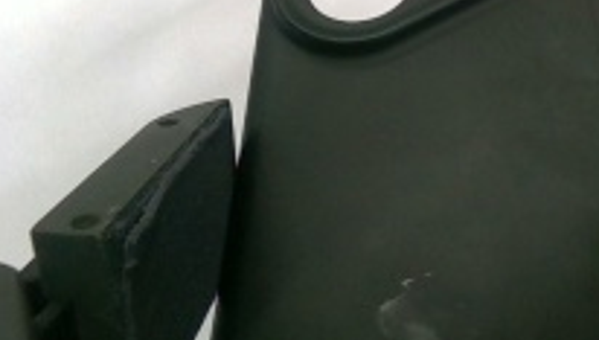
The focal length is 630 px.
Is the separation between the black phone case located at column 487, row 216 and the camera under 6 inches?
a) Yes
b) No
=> a) Yes
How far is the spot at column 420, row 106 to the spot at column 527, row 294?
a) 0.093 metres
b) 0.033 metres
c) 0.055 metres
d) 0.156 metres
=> b) 0.033 metres
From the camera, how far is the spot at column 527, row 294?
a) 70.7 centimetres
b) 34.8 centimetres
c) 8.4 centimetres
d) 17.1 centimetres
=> c) 8.4 centimetres
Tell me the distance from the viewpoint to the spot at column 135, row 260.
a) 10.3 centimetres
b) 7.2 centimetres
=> b) 7.2 centimetres
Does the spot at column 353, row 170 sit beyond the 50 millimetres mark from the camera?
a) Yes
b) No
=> a) Yes
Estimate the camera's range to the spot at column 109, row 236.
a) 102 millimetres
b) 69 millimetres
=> b) 69 millimetres
